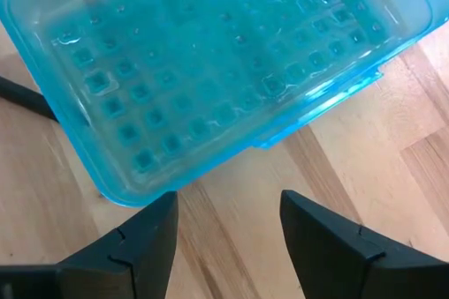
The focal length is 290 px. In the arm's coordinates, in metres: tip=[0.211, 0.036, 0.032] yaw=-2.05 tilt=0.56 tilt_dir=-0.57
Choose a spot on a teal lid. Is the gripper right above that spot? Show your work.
Teal lid: pixel (219, 80)
Where the gripper would land: (224, 209)
Offset right in the image ≈ -0.002 m
Offset up in the image ≈ 0.071 m
Image right, in the arm's axes = (cos(yaw), sin(yaw)) = (cos(-2.05), sin(-2.05)) = (-0.461, -0.887)
Image up, in the arm's axes = (-sin(yaw), cos(yaw)) = (0.887, -0.461)
Move = offset right * image right + offset up * image up = -0.002 * (-0.461, -0.887) + 0.071 * (0.887, -0.461) = (0.064, -0.031) m
Goal = tip + move = (0.211, 0.036) + (0.064, -0.031) = (0.275, 0.005) m
Distance to move = sqrt(0.064^2 + (-0.031)^2) = 0.071 m
Lined up (within 0.02 m)? 0.071 >= 0.02, so no
